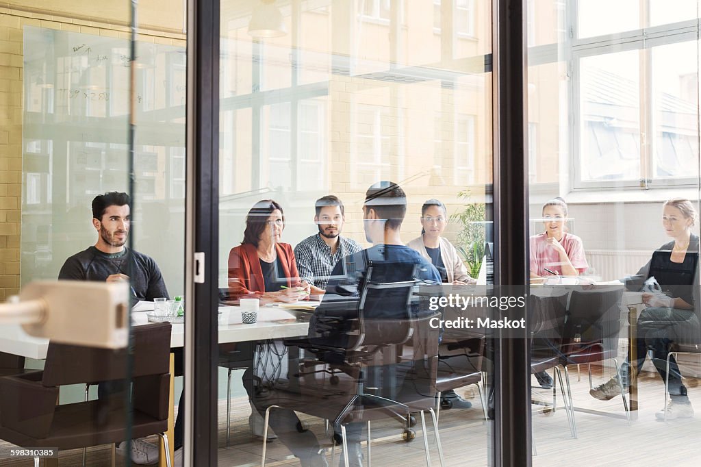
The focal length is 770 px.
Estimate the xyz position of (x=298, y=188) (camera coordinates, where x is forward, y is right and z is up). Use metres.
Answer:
(2.61, -0.18, 0.15)

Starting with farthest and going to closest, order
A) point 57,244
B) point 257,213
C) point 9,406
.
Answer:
point 57,244 > point 9,406 > point 257,213

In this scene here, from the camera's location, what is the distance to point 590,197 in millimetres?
3115

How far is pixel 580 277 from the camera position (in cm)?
314

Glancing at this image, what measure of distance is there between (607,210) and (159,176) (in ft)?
5.79

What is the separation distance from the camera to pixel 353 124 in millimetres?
2795

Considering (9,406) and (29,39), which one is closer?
(9,406)

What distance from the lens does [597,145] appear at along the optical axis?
3.12 m

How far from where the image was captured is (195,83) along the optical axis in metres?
2.46

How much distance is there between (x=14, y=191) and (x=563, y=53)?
3.31m

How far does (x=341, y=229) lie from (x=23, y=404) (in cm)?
137

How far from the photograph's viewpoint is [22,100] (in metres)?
4.60

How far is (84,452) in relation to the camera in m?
2.64

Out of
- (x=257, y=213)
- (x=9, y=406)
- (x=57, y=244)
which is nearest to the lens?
(x=257, y=213)

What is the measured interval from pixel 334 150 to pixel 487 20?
1017 millimetres

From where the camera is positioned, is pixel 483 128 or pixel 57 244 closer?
pixel 483 128

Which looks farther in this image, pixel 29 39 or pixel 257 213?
pixel 29 39

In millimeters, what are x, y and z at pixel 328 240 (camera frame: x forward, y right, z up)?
(2701, -76, -23)

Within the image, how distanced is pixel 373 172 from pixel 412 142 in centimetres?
24

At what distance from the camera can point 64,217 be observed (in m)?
4.05

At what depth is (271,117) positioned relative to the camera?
257cm

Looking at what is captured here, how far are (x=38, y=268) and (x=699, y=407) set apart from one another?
11.7 feet

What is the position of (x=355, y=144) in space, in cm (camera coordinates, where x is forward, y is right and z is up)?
(280, 2, 32)
